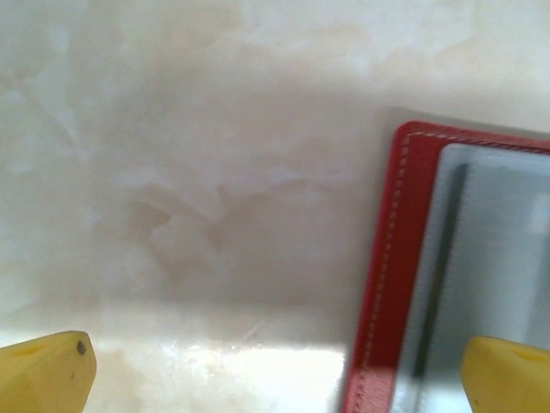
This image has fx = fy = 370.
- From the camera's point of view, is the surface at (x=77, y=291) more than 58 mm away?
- Yes
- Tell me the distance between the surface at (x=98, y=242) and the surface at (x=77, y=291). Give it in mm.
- 18 mm
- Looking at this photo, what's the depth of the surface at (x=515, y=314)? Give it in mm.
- 110 mm
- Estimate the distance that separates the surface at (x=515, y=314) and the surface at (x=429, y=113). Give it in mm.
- 65 mm
